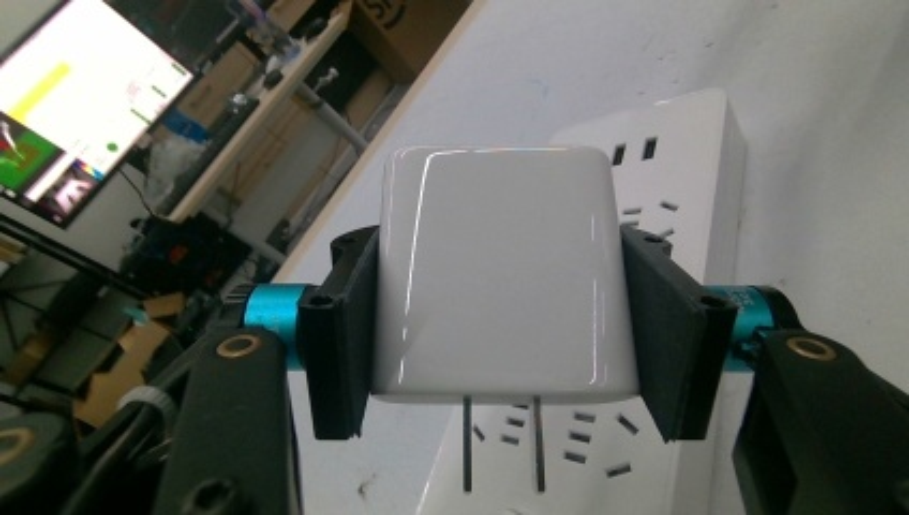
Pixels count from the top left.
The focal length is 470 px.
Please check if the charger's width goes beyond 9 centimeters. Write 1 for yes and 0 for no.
0

